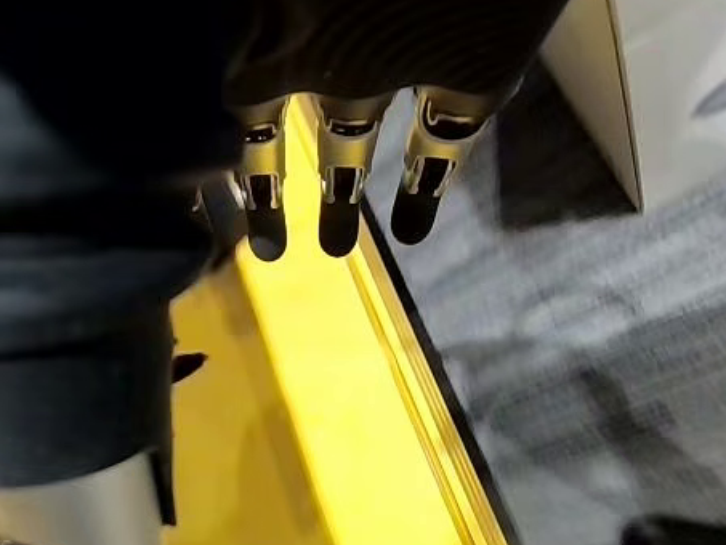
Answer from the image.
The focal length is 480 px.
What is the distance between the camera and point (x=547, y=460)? Somewhere near 55.1 centimeters.
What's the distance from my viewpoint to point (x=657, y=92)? About 31.3 centimeters.
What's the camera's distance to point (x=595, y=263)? Point (x=595, y=263) sits about 54.4 centimeters away.
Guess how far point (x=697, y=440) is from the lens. 49.2 centimeters from the camera.
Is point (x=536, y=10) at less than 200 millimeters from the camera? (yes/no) yes
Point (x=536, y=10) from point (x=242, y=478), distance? Just about 48.7 centimeters.
